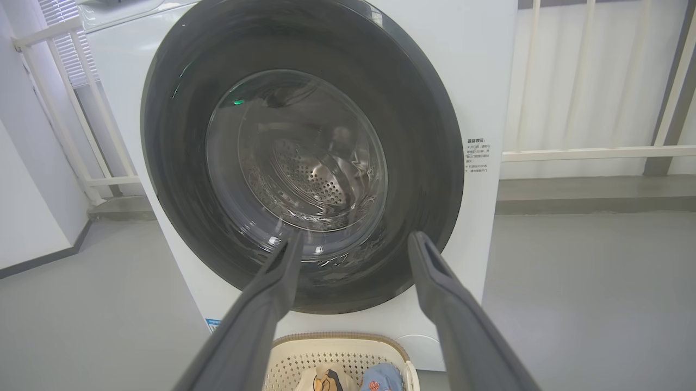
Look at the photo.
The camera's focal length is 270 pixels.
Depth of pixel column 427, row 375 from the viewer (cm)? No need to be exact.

57

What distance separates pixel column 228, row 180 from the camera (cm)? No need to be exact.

46

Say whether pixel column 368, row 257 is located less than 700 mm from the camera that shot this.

yep

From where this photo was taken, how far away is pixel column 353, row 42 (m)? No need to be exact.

0.29

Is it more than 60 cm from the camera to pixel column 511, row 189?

yep

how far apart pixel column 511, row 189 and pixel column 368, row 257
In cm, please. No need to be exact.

111

